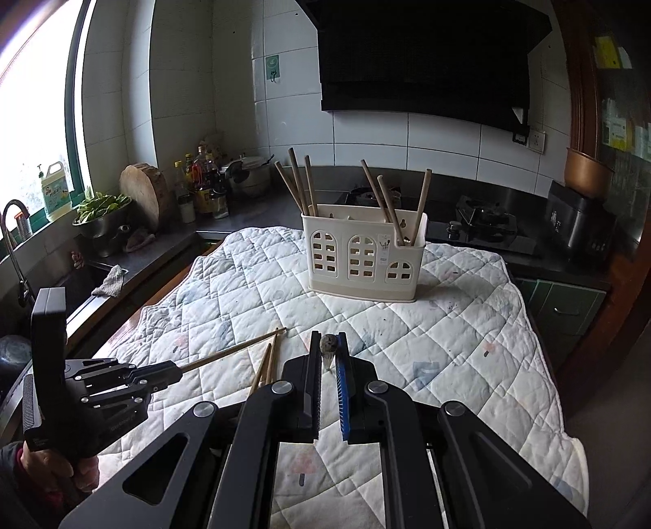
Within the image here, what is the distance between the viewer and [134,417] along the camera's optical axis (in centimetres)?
12.1

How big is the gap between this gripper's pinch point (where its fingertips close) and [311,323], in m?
0.261

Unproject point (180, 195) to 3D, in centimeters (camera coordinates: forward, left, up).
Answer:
(90.8, 62.1, 34.9)

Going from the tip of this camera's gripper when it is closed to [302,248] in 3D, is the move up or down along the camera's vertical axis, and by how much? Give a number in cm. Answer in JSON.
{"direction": "up", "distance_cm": 10.7}

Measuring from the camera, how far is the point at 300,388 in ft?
0.274

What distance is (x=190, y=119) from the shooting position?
91.5cm

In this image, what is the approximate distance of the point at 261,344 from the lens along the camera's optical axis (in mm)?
352

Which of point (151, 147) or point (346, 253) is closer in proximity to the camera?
point (346, 253)

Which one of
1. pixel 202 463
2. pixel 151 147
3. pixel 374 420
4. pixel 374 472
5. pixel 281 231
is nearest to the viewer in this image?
pixel 202 463

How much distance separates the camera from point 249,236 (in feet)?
2.217

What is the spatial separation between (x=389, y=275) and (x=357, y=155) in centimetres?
84.2

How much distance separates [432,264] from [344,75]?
0.834 m

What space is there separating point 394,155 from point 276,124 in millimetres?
582

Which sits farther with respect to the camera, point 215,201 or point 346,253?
point 215,201

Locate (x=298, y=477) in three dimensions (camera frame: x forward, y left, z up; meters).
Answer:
(0.192, 0.026, -0.202)

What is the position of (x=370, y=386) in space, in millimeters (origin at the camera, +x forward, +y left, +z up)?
(80, -16, -38)

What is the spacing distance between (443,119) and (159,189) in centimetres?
116.0

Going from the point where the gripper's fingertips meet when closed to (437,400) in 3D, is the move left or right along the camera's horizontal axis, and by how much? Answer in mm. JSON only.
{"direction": "right", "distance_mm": 137}

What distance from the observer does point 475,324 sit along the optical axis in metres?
0.358

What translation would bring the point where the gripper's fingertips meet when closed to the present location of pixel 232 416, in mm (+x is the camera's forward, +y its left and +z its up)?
(-59, 32, -9)

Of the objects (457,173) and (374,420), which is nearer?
(374,420)

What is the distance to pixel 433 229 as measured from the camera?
2.407 feet

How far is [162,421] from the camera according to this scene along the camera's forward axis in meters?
0.232

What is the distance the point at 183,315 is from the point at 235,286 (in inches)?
4.83

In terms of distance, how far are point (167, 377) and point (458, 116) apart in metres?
1.154

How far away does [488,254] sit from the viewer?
53.5 cm

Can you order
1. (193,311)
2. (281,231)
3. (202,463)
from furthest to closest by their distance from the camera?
(281,231), (193,311), (202,463)
